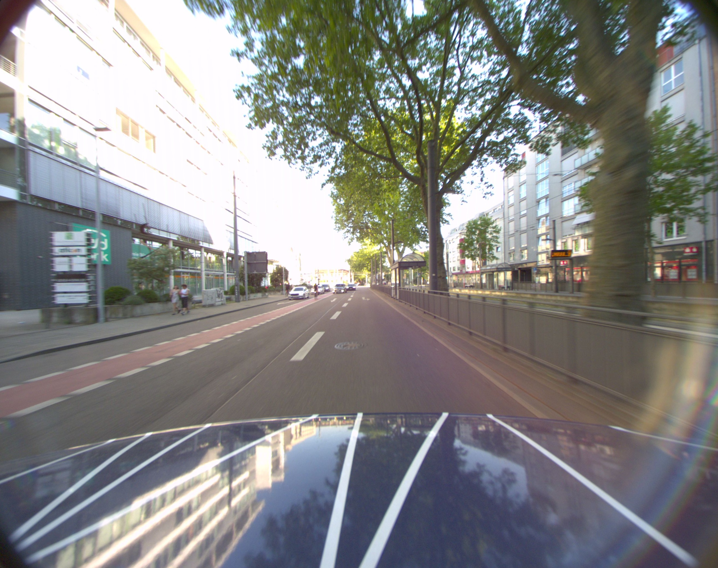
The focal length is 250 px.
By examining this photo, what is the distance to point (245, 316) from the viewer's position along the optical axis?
592 inches

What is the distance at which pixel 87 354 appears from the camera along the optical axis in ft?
23.9

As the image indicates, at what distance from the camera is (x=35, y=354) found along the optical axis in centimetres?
716

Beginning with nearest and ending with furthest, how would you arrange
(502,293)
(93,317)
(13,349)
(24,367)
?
(24,367) < (13,349) < (93,317) < (502,293)

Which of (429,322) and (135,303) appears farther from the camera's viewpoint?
(135,303)

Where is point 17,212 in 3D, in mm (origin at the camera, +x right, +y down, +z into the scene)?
(-19481, -4240, 14311)

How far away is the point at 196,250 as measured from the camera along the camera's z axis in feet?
107

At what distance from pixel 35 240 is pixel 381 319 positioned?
21178mm

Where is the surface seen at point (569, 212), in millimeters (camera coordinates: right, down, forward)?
(28415, -10002, 34250)

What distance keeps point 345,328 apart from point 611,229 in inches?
290

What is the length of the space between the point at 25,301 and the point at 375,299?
74.0 ft

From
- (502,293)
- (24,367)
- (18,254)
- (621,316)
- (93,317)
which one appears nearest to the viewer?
(621,316)

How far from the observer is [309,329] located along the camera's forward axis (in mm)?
9419

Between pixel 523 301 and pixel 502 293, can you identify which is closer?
pixel 523 301

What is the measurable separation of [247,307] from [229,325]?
8.20 meters

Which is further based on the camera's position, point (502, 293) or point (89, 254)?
point (502, 293)

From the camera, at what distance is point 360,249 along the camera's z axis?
199ft

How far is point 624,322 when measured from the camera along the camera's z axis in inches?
157

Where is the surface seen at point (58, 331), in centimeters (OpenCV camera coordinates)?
(-1197, 178, 998)

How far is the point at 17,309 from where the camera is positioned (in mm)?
14392

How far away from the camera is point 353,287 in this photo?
5028cm

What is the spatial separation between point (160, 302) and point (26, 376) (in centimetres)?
1038

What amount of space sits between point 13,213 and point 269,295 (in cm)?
2011
